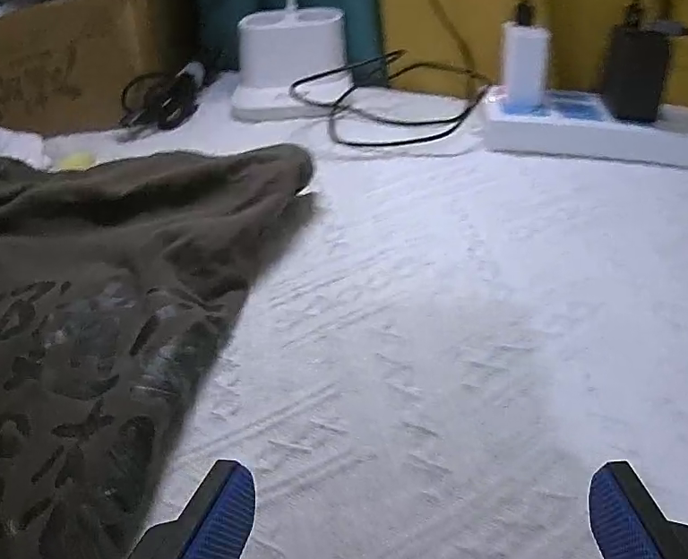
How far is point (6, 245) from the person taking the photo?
288 millimetres

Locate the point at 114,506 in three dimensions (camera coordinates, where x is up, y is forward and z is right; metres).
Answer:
(-0.074, 0.166, -0.081)

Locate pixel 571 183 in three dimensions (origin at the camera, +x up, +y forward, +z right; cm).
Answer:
(6.6, 33.8, 14.7)

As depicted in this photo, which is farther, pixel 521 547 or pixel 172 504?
pixel 172 504

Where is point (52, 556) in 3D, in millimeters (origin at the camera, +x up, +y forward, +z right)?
(-88, 150, -101)

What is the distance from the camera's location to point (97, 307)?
250 mm

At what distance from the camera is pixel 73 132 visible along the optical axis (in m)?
0.467

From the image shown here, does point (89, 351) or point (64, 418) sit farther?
point (89, 351)

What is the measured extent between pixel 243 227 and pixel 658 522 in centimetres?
24.2

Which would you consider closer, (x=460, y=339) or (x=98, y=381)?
(x=98, y=381)

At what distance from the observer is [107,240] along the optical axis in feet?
0.966

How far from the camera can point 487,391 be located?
8.43 inches

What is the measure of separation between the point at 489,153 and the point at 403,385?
216 mm

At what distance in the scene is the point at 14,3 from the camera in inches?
15.90

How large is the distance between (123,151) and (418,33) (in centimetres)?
26.5

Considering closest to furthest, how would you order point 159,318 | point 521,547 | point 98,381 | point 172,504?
point 521,547 < point 172,504 < point 98,381 < point 159,318

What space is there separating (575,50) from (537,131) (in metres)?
0.096

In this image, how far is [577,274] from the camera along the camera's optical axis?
0.265 metres

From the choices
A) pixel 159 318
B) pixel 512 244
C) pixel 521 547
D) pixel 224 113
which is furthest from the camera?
pixel 224 113

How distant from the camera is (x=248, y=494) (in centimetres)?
11.2

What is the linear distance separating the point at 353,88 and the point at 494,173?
0.598ft

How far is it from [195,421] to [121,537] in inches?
2.50

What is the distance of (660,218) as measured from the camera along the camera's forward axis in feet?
0.985
